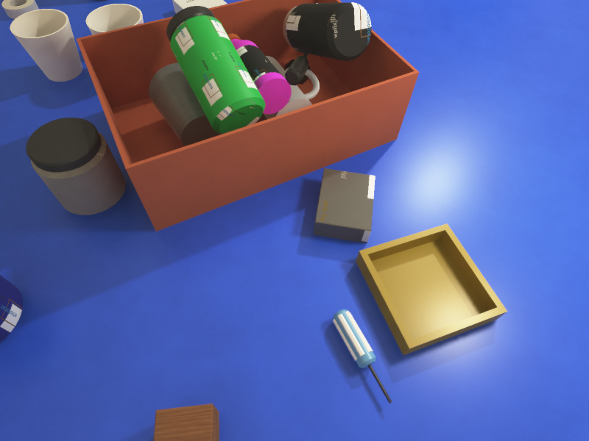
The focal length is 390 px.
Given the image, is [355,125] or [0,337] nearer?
[0,337]

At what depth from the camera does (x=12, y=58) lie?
69.6 centimetres

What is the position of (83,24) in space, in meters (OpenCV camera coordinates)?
(-0.409, -0.380, 0.762)

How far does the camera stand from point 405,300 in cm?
45.9

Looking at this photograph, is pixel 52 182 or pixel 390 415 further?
pixel 52 182

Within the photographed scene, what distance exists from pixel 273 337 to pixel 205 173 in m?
0.205

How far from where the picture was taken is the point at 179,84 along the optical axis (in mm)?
538

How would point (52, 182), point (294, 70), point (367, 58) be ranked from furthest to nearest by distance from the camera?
point (367, 58)
point (294, 70)
point (52, 182)

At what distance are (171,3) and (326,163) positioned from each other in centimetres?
53.6

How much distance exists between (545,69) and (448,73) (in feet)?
0.616

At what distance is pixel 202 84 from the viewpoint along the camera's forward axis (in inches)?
18.22

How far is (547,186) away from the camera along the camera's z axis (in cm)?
56.8

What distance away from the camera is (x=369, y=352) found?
1.336 ft

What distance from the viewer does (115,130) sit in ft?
1.430

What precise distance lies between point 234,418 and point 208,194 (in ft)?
0.848

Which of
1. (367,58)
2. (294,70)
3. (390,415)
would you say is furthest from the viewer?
(367,58)

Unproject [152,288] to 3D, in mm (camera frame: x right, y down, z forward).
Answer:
(-166, 80, 461)

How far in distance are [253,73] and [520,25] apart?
0.633 meters

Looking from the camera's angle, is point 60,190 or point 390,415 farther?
point 60,190

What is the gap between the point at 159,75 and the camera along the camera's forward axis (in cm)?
55.1

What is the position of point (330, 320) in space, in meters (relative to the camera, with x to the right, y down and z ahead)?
(0.040, 0.113, 0.446)

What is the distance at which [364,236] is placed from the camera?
491 millimetres

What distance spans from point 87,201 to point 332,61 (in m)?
0.457
